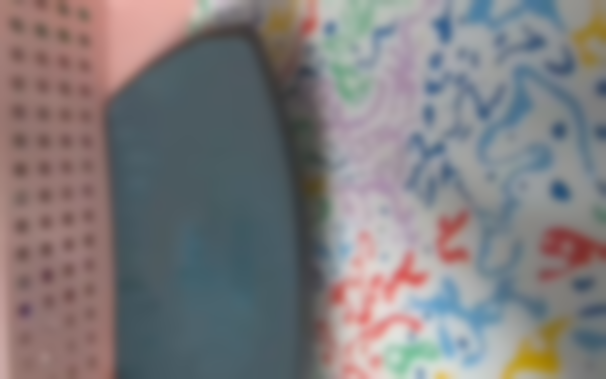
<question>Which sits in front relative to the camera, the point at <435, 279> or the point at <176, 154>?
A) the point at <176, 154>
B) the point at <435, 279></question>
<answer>B</answer>
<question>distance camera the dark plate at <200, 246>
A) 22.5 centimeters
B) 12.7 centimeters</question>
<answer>A</answer>
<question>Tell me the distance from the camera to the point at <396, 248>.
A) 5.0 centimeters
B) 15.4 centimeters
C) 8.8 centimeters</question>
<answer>B</answer>
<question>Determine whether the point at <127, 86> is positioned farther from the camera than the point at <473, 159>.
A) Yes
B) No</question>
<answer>A</answer>
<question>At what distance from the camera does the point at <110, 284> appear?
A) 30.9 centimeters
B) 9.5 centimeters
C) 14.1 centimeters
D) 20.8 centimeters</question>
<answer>A</answer>
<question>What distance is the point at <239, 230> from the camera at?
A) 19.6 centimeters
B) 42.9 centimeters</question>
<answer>A</answer>
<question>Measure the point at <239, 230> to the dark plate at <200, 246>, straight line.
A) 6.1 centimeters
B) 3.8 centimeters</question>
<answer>B</answer>
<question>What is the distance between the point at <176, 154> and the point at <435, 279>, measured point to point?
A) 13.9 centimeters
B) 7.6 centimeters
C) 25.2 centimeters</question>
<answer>A</answer>
